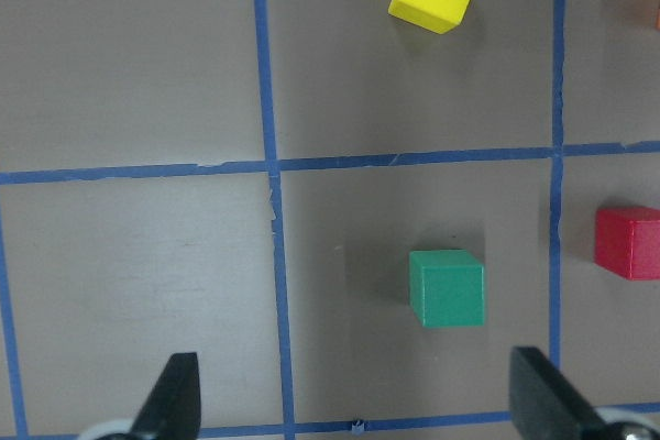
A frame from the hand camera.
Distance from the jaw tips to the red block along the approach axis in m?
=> 0.242 meters
